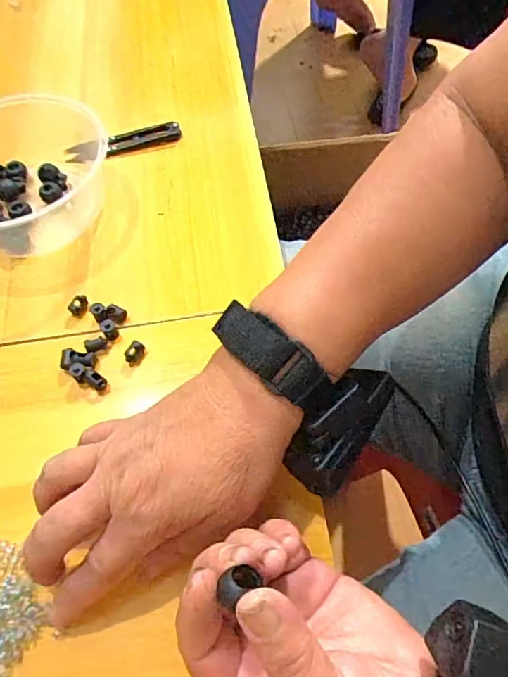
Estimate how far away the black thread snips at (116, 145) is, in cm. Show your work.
Opposite edges: (66, 156), (181, 130)
Physical size ≈ 10.5 cm
Apparent size = √((181 − 66)² + (156 − 130)²) = 118 px
Focal length ≈ 500 px
Depth = focal length × physical size / apparent size = 500 × 10.5 / 118 = 44.5 cm
